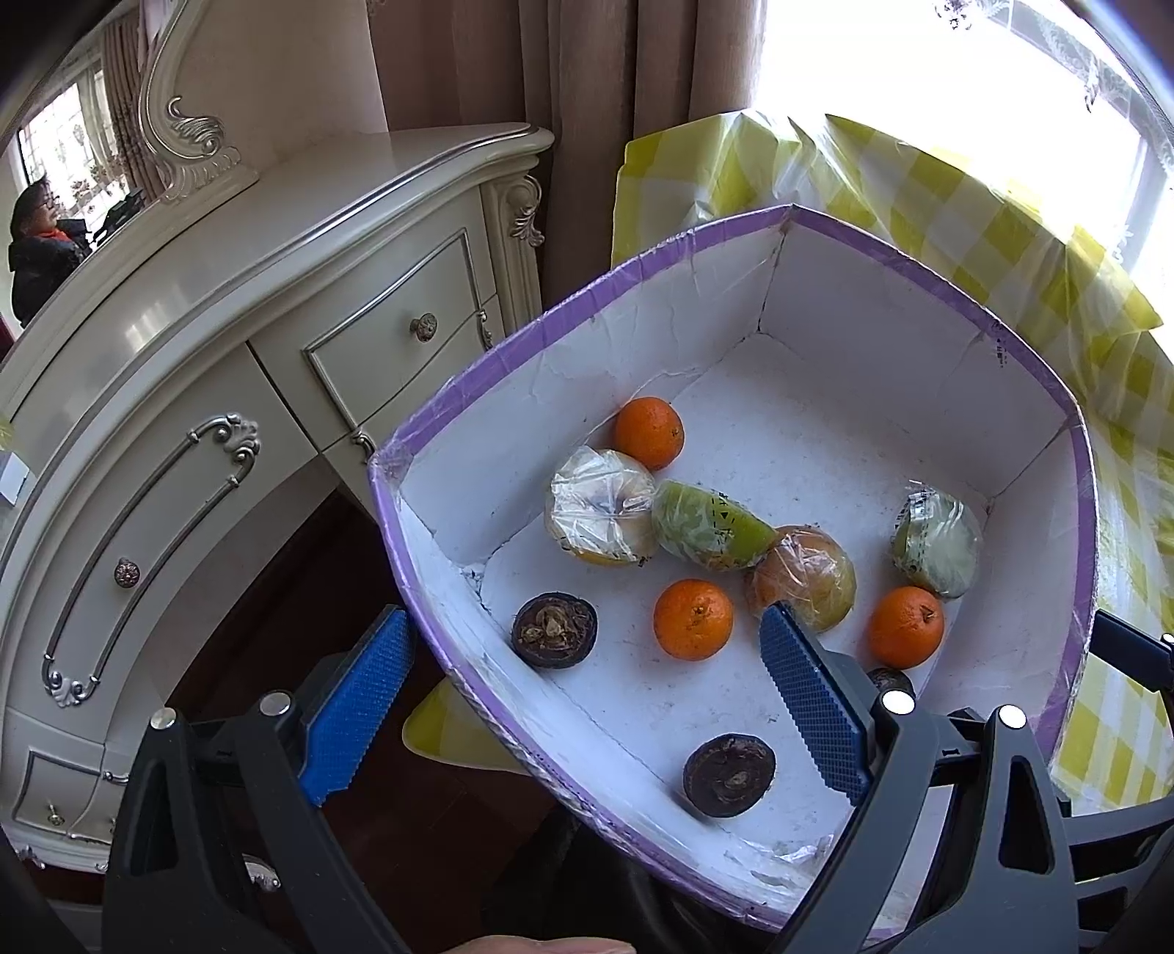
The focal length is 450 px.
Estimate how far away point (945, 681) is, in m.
0.175
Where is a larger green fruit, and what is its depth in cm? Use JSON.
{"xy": [698, 525], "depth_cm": 19.6}
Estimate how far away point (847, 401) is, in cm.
29.7
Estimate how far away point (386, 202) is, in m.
0.276
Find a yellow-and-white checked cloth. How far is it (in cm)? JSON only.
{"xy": [845, 183], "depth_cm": 27.4}
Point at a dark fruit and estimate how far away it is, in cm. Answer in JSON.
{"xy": [731, 770], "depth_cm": 16.0}
